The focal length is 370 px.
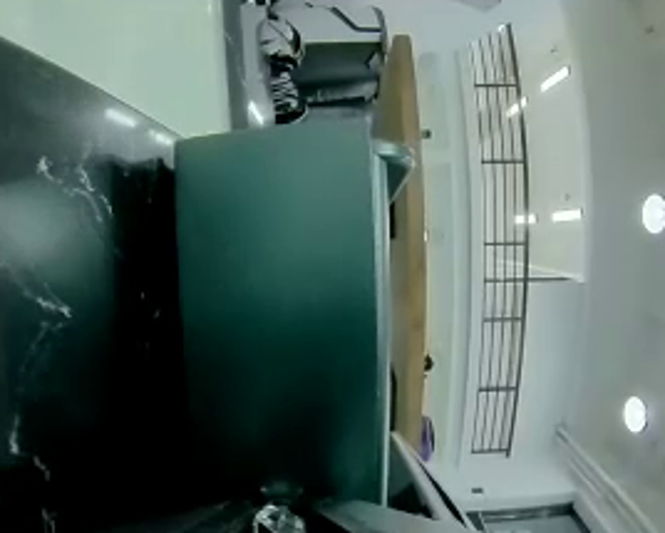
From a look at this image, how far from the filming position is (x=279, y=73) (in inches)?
78.14

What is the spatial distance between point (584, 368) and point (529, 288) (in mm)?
1787

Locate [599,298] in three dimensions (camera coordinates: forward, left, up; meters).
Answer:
(5.774, -4.483, -0.420)

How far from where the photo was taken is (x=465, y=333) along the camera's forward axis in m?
5.776

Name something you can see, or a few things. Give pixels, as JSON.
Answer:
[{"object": "small glassy knob", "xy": [276, 531]}]

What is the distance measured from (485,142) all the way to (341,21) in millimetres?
3879

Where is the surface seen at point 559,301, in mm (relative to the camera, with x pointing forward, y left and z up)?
(6072, -3891, -503)

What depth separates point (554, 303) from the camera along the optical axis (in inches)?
239.06

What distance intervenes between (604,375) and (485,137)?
14.106ft

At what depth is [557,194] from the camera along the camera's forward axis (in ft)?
20.465

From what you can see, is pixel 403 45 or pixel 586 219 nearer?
pixel 403 45

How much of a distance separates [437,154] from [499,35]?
233.6 cm

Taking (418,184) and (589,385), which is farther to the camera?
(589,385)

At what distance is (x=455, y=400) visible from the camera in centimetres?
583.5

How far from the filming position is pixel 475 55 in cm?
554.0

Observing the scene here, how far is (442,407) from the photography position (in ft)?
19.508

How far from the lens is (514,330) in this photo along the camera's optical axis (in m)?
6.016

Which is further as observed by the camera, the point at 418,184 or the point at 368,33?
the point at 368,33
